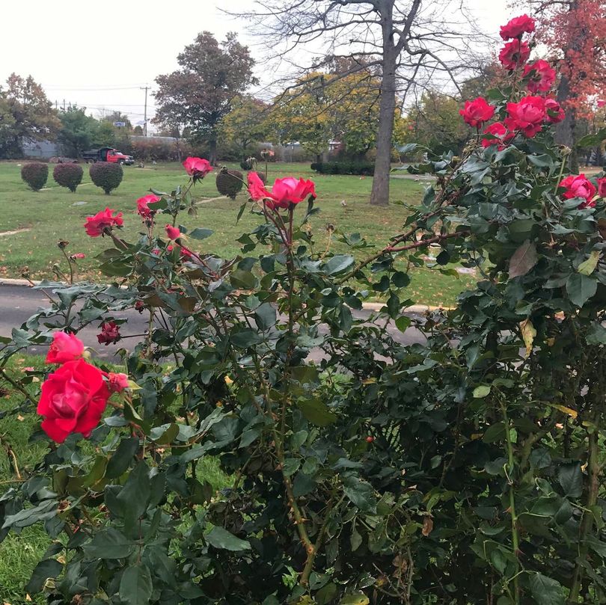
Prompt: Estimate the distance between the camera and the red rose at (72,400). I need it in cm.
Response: 102.9 cm, roughly.

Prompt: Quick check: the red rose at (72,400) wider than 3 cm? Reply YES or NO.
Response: YES

